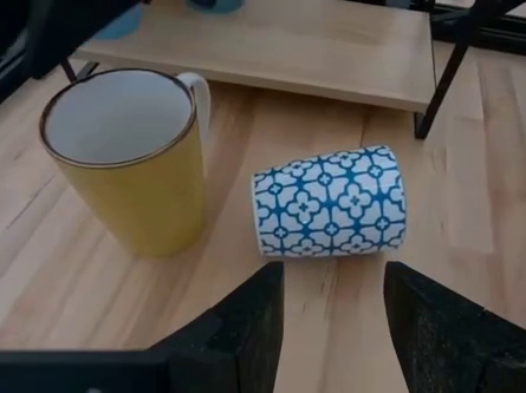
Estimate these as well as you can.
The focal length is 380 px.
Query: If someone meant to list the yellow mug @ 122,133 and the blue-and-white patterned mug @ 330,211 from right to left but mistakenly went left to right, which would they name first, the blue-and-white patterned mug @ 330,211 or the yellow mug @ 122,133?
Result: the yellow mug
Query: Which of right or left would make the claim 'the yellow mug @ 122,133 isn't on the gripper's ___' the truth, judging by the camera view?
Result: right
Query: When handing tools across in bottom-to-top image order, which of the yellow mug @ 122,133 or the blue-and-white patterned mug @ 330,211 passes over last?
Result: the yellow mug
